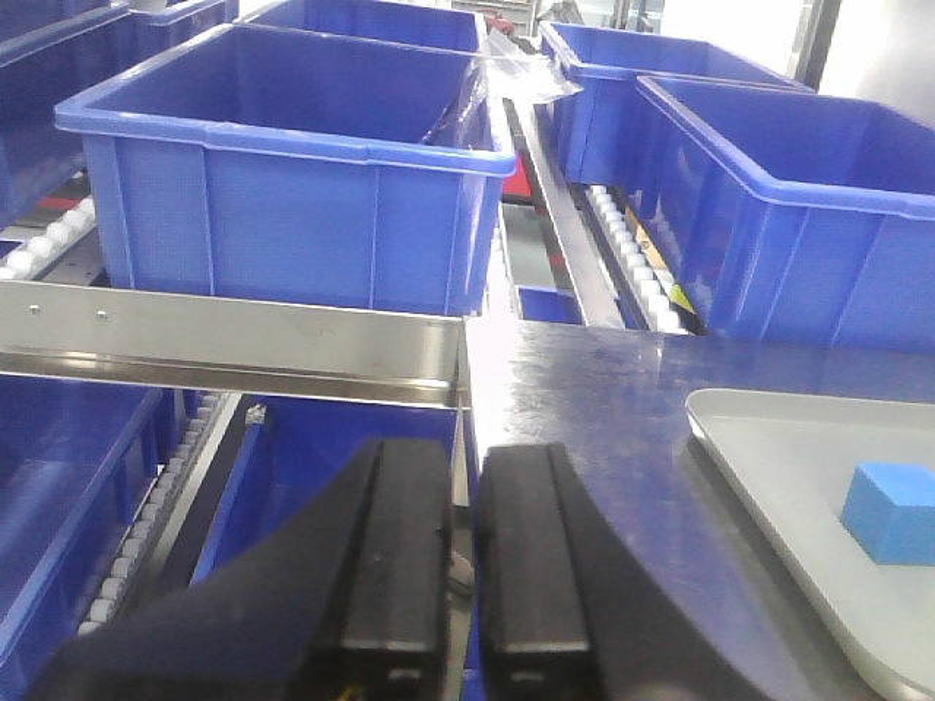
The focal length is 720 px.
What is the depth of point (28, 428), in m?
1.216
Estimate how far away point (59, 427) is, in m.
1.215
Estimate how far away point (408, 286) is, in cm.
61.9
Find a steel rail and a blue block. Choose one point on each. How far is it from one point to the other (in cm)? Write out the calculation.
Steel rail: pixel (235, 343), depth ≈ 63.8 cm
Blue block: pixel (891, 511), depth ≈ 33.4 cm
Difference in the image plane ≈ 40.0 cm
Depth difference = 63.8 − 33.4 = 30.4 cm
Distance = √(difference in the image plane² + depth difference²) = √(40.0² + 30.4²) = 50.2 cm
